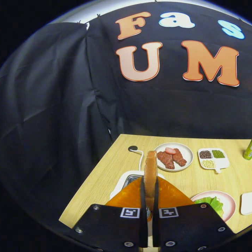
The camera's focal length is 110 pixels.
Q: Identify the one closer to the camera: the white toaster seen at (126, 179) or the point at (73, 183).
a) the white toaster seen at (126, 179)
b) the point at (73, 183)
A: a
Q: Along the optical axis, what's the offset from the leafy greens seen at (212, 204) to the point at (205, 94)?
a) 0.16m
b) 0.67m
c) 1.35m
d) 0.33m
A: d
Q: What's the distance between the white toaster seen at (126, 179) and the leafy greens seen at (212, 204)?
a) 0.31m
b) 0.20m
c) 0.12m
A: a
Q: Tell me the distance from the viewpoint to the point at (128, 130).
a) 1.00m
b) 2.88m
c) 1.69m
A: a
Q: Determine whether the point at (133, 103) or the point at (109, 196) is closer to the camera.
a) the point at (109, 196)
b) the point at (133, 103)
A: a
